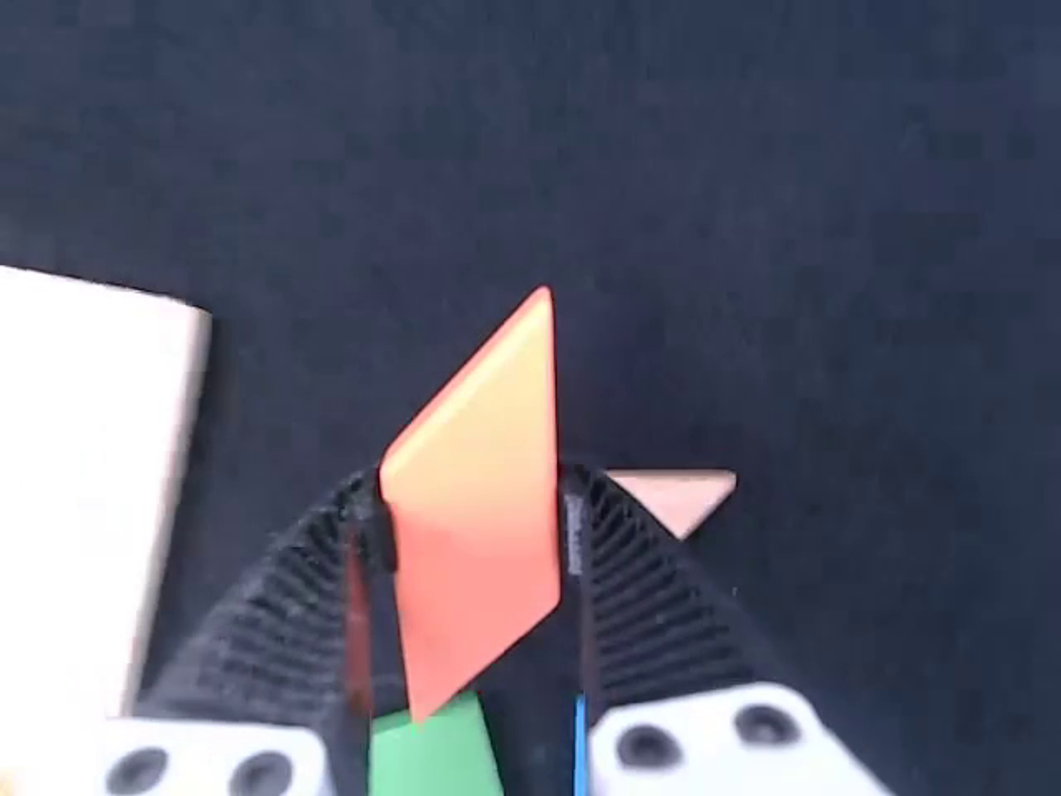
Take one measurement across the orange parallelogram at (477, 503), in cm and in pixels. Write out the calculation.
Actual span ≈ 2.9 cm
Edge pixels: (389, 506), (556, 502)
Span in the image = √((556 - 389)² + (506 - 502)²) = 167 px
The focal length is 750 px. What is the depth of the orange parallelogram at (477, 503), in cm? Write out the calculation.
Distance = focal length × actual span / span in the image = 750 × 2.9 / 167 = 13.0 cm
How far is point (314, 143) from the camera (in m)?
0.163
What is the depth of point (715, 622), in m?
0.092
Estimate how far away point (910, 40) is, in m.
0.180
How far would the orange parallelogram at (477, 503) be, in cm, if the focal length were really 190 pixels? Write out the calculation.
Distance = focal length × actual span / span in the image = 190 × 2.9 / 167 = 3.3 cm
